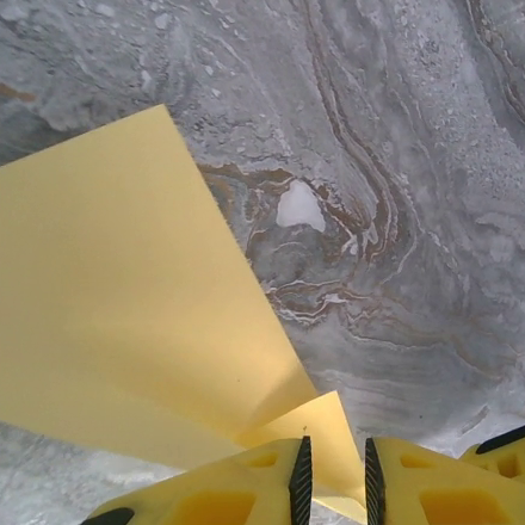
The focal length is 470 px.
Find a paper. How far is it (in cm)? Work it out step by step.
Location: (112, 322)
Edges: (17, 424), (257, 282)
Size in the image = √((257 - 17)² + (424 - 282)²) = 279 px
Real size ≈ 7.7 cm
Depth = focal length · real size / size in the image = 470 · 7.7 / 279 = 13.0 cm
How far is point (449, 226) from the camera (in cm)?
22.5
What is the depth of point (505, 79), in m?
0.253
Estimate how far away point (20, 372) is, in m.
0.115
